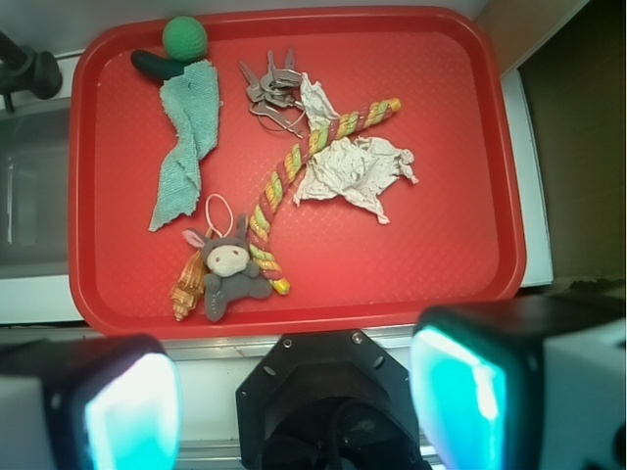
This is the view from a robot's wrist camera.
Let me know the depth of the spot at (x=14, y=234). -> 304 mm.
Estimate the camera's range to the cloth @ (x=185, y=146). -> 282 mm.
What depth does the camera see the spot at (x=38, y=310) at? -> 296 mm.
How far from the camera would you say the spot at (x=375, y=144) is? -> 293 mm.
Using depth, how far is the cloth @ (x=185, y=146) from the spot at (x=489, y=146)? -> 282 mm.
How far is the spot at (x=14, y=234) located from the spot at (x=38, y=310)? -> 83 mm.
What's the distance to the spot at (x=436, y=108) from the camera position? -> 303 mm.
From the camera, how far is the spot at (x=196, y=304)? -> 276 mm.
